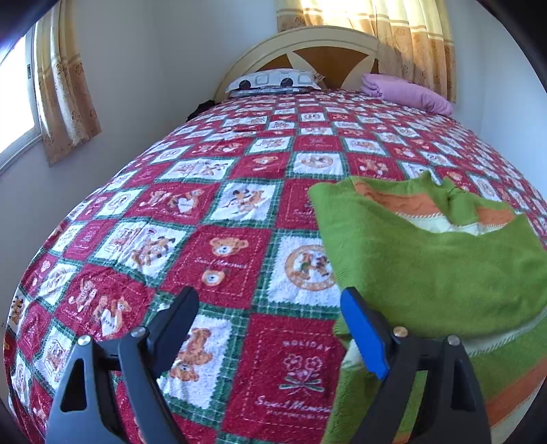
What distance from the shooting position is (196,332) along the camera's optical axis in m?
0.142

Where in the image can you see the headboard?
(308, 44)

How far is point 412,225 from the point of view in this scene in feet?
0.571

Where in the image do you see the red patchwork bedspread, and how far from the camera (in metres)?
(219,212), 0.253 metres

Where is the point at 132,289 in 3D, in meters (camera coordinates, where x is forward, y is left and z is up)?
(0.174, 0.136, -0.057)

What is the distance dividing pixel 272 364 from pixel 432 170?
39.5cm

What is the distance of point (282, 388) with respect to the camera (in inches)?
4.25

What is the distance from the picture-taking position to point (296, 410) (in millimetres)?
95

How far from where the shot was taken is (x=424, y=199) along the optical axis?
8.22 inches

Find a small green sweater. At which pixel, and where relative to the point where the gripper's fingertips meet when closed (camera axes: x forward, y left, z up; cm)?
(427,260), offset (1.0, -13.8, 1.2)

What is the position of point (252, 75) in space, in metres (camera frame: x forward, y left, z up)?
(1.061, 0.099, 1.012)

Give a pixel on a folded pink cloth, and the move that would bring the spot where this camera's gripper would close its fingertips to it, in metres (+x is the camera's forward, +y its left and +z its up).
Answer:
(407, 92), offset (0.640, -0.783, 0.824)

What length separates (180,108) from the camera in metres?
1.530

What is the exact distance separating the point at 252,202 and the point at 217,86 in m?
1.666

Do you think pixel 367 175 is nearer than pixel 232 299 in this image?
No

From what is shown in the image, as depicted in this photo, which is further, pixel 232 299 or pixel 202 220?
pixel 202 220

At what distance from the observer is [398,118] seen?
564 mm

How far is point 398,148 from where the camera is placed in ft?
1.155

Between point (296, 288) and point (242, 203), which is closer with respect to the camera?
point (296, 288)

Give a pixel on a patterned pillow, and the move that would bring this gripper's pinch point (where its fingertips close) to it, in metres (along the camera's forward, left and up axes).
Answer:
(274,80), offset (0.898, -0.040, 0.968)

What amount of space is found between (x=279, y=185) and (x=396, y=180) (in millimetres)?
175
